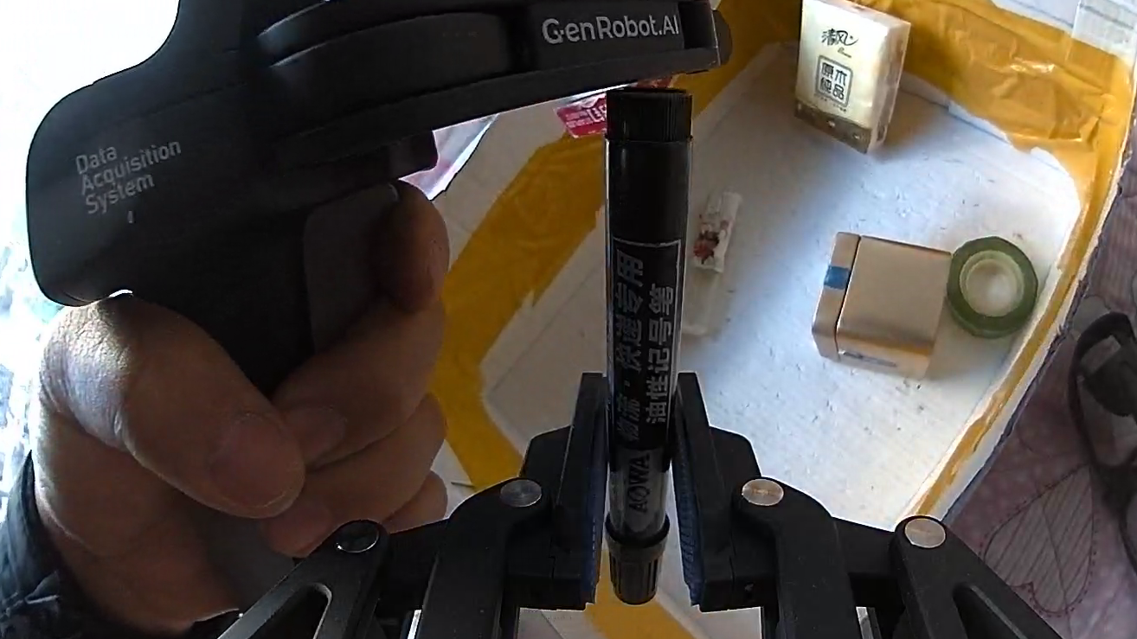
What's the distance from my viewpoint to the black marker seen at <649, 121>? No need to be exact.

roughly 8 centimetres

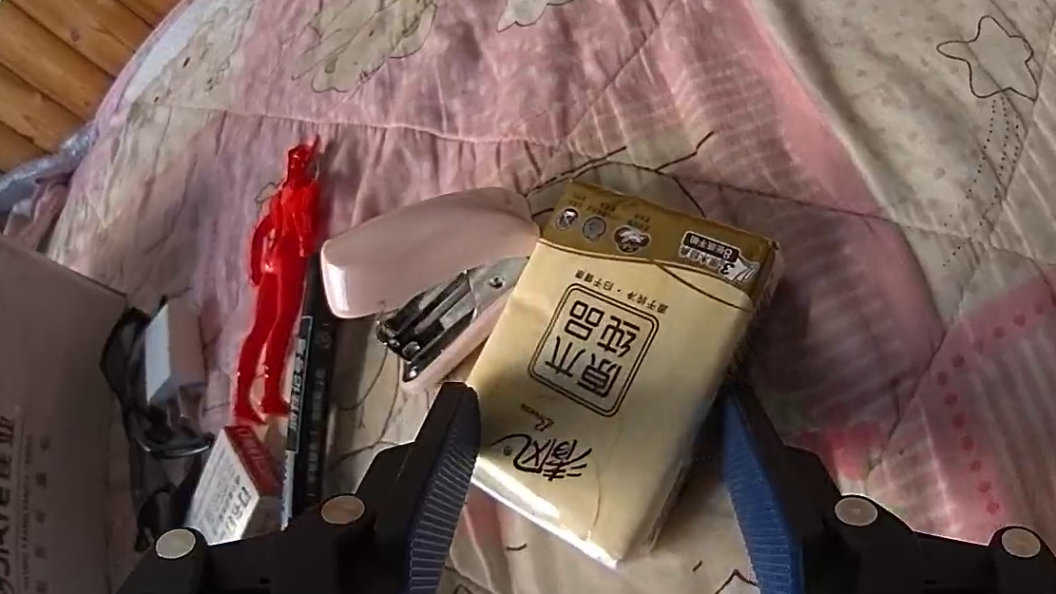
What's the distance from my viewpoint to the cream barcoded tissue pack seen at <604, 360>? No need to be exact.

roughly 12 centimetres

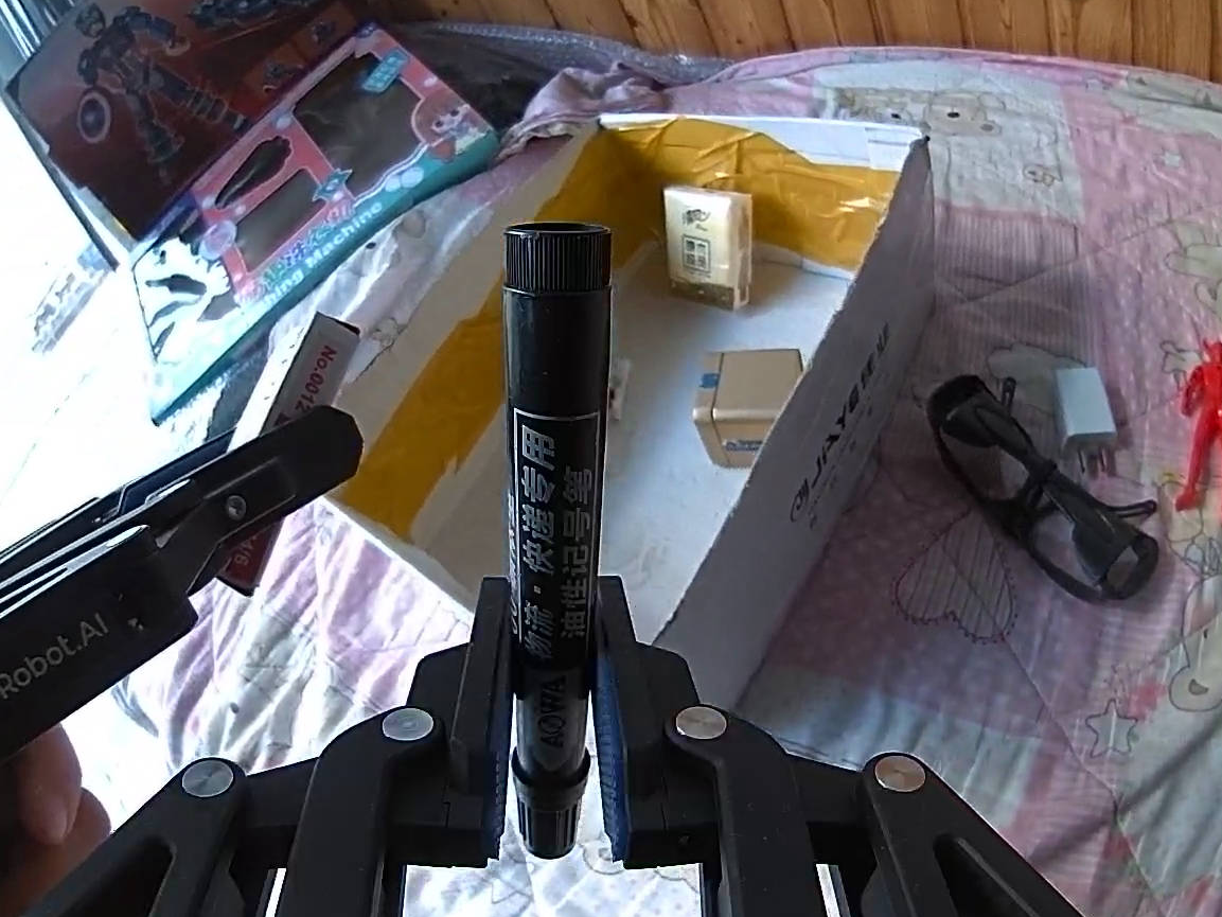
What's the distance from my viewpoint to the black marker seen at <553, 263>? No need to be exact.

roughly 8 centimetres

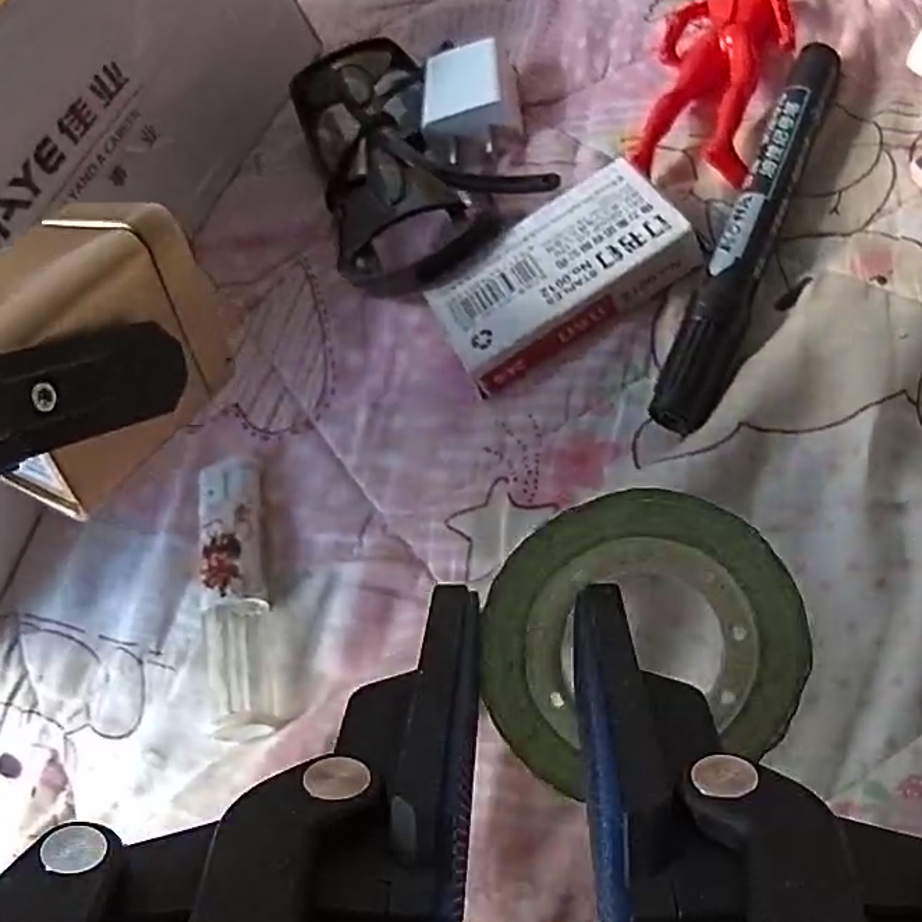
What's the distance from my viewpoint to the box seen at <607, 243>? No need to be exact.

roughly 22 centimetres

